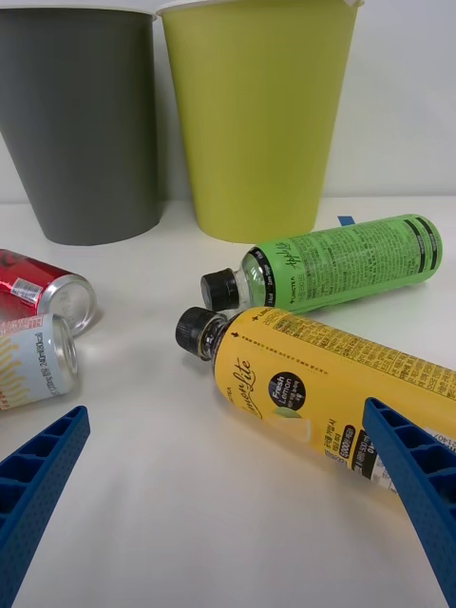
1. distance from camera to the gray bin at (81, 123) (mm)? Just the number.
378
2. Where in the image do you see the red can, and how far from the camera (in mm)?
(39, 284), 280 mm
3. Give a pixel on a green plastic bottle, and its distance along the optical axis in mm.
(348, 261), 289 mm
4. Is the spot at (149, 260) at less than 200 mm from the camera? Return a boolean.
false
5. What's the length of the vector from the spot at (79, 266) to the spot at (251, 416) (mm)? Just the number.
276
